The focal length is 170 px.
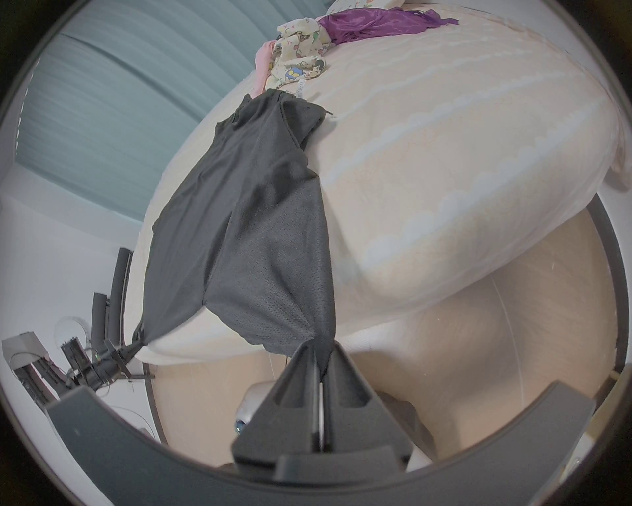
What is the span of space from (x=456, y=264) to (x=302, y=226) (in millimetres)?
122

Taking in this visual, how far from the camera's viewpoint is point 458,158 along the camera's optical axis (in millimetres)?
89

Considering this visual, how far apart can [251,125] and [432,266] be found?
0.345 m

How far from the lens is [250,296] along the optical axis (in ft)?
0.422

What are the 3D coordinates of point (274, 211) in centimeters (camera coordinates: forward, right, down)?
(14.2, -3.5, -3.6)

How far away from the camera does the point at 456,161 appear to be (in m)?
0.089

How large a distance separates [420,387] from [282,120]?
64.7 centimetres

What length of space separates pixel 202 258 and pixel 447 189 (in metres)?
0.247

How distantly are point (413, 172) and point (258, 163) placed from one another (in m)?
0.136

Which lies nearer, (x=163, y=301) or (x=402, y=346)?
(x=163, y=301)

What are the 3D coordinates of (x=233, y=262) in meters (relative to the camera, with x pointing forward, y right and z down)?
(0.147, -0.075, 0.008)

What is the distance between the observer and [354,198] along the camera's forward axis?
4.76 inches

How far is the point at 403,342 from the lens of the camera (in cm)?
42.5

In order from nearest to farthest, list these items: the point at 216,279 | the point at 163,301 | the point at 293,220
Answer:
the point at 293,220, the point at 216,279, the point at 163,301

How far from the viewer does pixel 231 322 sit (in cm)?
14.2

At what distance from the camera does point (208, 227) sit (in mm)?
212

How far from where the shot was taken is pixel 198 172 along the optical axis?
320 mm

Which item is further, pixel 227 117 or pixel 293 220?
pixel 227 117

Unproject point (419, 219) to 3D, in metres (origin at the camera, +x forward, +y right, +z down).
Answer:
(0.099, 0.067, -0.022)

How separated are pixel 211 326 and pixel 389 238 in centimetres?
21.2

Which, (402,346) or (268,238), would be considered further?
(402,346)

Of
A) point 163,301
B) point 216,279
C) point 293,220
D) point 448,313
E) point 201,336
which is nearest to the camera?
point 293,220

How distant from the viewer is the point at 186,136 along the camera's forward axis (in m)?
1.153
